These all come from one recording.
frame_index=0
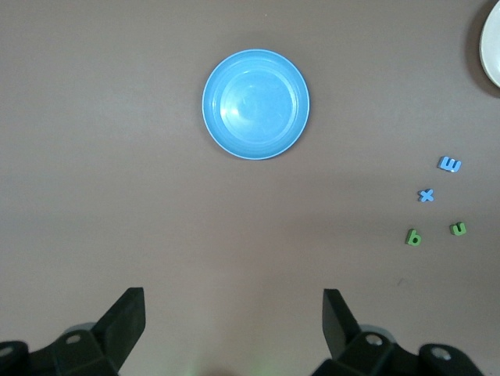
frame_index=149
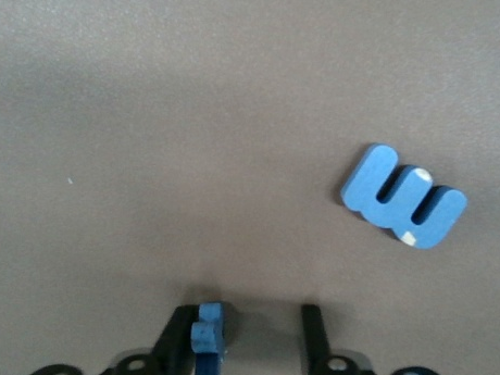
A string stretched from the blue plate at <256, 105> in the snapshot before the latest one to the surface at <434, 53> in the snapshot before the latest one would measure 34.9 cm.
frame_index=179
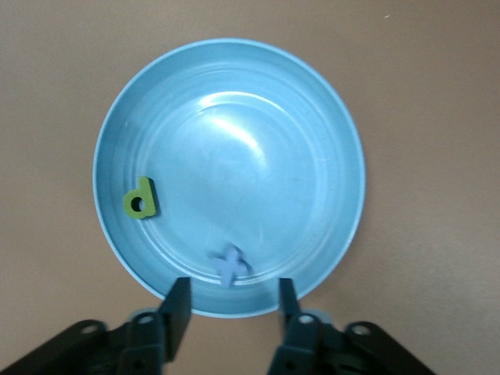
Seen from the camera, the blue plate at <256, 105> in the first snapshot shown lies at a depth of 58.0 cm.
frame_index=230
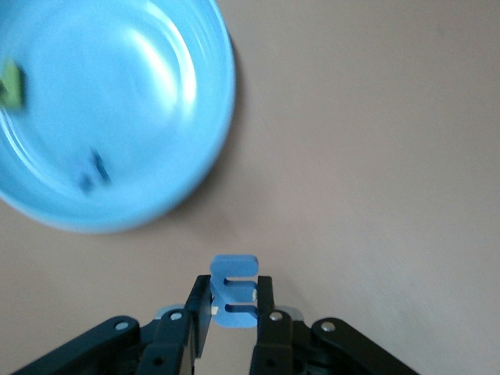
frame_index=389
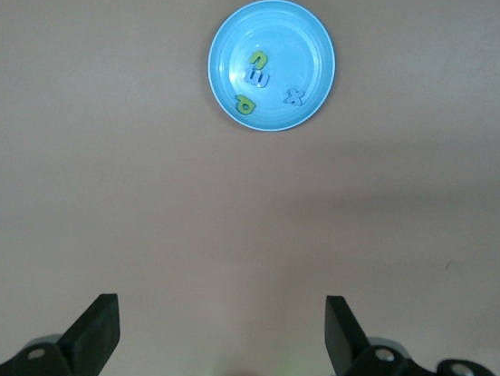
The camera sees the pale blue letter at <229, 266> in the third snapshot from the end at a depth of 23.7 cm.
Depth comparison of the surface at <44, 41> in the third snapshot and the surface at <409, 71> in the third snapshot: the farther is the surface at <44, 41> in the third snapshot.
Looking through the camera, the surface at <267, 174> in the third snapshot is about 23.1 cm away.
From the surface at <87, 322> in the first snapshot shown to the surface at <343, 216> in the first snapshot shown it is 60.4 cm.
